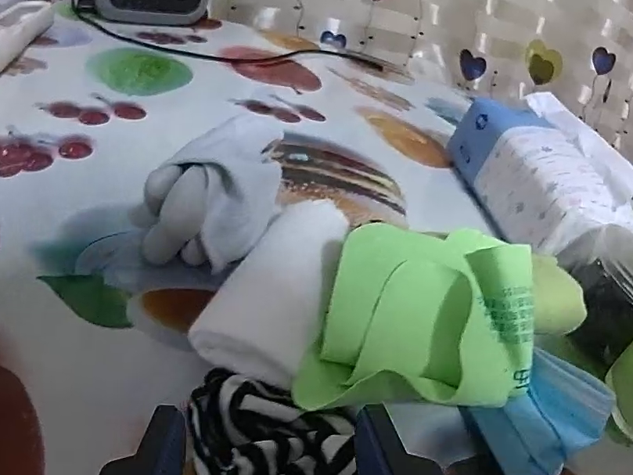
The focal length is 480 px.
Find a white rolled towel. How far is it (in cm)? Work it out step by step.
Location: (260, 293)
Opposite edges: (237, 266), (322, 312)
Size in the image = √((322 - 237)² + (312 - 266)²) = 97 px
Real size ≈ 3.7 cm
Distance = focal length · real size / size in the image = 480 · 3.7 / 97 = 18.3 cm
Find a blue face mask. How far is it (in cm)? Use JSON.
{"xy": [534, 426], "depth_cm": 15.8}
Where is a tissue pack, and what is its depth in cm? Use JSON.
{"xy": [534, 176], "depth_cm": 26.2}
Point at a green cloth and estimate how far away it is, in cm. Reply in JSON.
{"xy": [409, 309], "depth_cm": 16.1}
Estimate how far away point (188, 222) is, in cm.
18.1
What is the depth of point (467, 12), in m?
0.577
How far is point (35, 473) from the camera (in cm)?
13.2
